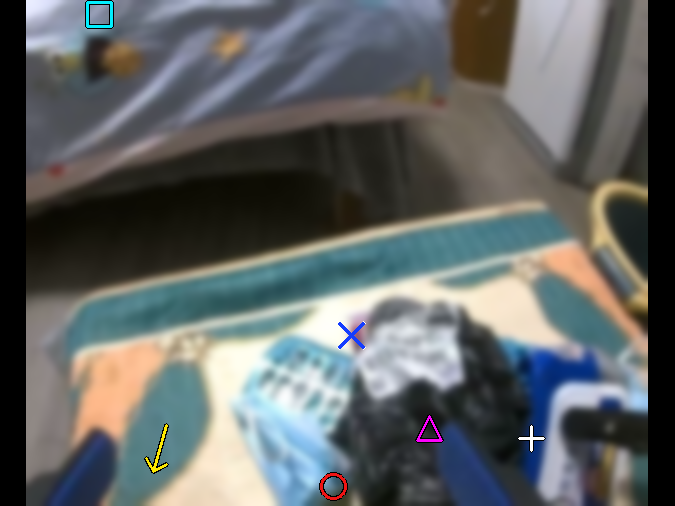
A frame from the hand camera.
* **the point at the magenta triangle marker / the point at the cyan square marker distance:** 61.3 cm
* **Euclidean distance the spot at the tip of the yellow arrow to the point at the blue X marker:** 17.5 cm
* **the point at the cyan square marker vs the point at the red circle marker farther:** the point at the cyan square marker
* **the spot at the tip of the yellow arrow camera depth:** 22.0 cm
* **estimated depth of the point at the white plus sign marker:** 19.1 cm
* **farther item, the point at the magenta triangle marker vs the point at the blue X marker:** the point at the blue X marker
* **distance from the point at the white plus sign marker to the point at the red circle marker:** 11.7 cm
